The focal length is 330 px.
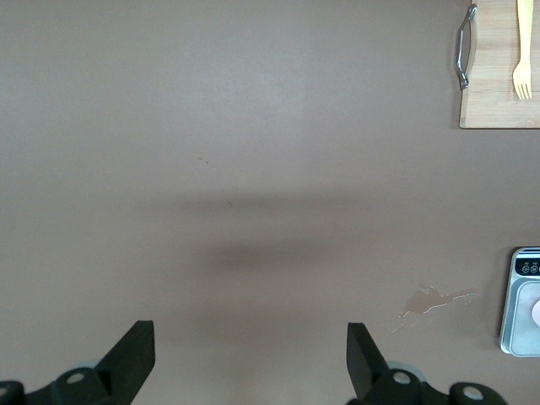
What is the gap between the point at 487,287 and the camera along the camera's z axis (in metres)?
0.584

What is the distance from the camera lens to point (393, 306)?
0.587m

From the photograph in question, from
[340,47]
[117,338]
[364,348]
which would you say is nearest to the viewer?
[364,348]

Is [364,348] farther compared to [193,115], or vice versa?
[193,115]

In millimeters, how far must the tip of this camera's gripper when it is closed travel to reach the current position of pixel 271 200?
384

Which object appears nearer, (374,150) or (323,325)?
(374,150)

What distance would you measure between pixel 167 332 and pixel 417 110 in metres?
0.570

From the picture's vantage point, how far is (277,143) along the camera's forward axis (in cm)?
52.2

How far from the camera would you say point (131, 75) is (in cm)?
49.4

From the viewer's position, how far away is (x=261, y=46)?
1.608ft

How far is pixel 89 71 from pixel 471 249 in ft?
2.263

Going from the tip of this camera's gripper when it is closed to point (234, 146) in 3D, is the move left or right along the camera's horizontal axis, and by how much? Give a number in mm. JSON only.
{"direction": "left", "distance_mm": 50}

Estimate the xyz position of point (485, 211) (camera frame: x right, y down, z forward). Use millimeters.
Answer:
(363, 9, 554)

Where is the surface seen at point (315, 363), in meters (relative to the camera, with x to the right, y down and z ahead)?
(0.079, 0.294, 0.608)

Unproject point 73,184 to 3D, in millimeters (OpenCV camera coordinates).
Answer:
(-323, -35, 527)

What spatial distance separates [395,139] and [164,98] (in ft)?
1.214

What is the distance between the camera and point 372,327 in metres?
0.596

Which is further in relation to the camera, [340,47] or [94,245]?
[94,245]

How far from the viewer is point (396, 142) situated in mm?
525

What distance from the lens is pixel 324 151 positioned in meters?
0.526

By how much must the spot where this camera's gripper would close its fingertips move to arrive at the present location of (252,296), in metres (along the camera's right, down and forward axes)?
(-0.025, 0.097, 0.413)

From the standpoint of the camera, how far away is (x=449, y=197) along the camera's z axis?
1.794ft

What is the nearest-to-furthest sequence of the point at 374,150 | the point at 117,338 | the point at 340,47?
the point at 340,47
the point at 374,150
the point at 117,338

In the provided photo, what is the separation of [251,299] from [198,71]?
38.6 centimetres

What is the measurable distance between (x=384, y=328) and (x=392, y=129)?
356 mm

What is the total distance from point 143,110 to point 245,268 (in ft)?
0.999

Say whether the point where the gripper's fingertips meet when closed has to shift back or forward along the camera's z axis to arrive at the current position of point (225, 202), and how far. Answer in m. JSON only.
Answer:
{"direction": "forward", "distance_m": 0.375}
